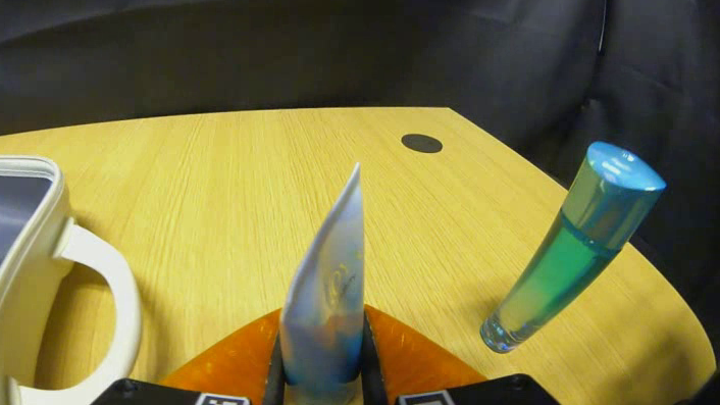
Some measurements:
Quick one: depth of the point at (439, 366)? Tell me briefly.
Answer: The point at (439, 366) sits 94 millimetres from the camera.
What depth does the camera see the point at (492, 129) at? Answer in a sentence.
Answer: The distance from the camera to the point at (492, 129) is 606 millimetres.
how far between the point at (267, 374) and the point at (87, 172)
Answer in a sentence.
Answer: The Euclidean distance from the point at (267, 374) to the point at (87, 172) measures 319 millimetres.
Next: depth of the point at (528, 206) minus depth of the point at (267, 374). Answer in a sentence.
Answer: The distance from the camera to the point at (528, 206) exceeds that to the point at (267, 374) by 213 millimetres.
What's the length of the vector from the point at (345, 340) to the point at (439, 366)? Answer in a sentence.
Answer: Between the point at (345, 340) and the point at (439, 366), the distance is 35 millimetres.
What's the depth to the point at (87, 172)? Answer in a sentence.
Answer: The point at (87, 172) lies at roughly 251 millimetres from the camera.
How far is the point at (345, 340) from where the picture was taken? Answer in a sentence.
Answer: Along the camera's viewing axis, the point at (345, 340) is 106 millimetres out.
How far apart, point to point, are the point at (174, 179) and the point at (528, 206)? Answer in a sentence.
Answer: Going straight from the point at (174, 179) to the point at (528, 206) covers 352 millimetres.
